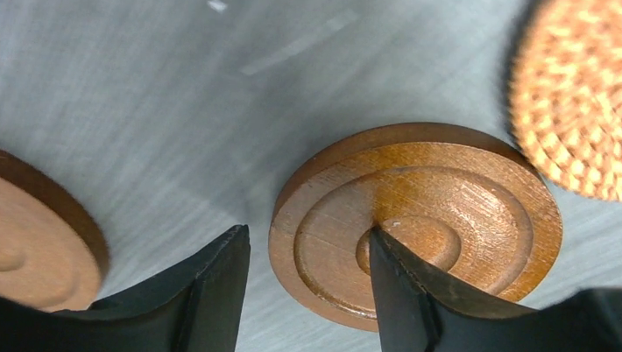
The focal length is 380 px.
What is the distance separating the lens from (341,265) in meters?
0.157

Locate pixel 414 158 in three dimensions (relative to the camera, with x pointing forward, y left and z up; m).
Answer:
(0.123, -0.034, 0.005)

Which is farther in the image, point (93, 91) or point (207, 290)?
point (93, 91)

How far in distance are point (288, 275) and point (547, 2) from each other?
0.129 m

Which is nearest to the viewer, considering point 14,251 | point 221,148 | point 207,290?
point 207,290

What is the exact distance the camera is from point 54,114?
131 mm

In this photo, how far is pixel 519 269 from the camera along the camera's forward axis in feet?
0.483

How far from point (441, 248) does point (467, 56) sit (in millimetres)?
73

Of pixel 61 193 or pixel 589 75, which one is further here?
pixel 61 193

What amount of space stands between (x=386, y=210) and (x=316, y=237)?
0.030 meters

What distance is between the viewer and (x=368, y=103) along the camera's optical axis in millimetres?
119

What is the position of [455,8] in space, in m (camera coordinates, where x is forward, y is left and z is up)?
(0.100, -0.038, 0.044)

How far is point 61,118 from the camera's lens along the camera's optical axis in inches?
5.19

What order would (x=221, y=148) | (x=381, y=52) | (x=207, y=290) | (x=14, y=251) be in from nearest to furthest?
(x=207, y=290) < (x=381, y=52) < (x=221, y=148) < (x=14, y=251)

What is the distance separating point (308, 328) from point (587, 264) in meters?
0.135

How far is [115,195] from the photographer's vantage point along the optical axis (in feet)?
0.502

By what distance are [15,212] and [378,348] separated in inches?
7.39

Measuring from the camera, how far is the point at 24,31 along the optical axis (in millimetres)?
114

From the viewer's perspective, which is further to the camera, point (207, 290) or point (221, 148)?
point (221, 148)

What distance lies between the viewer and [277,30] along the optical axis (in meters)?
0.108

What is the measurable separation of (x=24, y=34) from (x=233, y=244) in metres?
0.089

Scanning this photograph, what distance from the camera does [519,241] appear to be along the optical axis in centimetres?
13.9

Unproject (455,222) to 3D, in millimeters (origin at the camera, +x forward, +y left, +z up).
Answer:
(137, -53, -17)
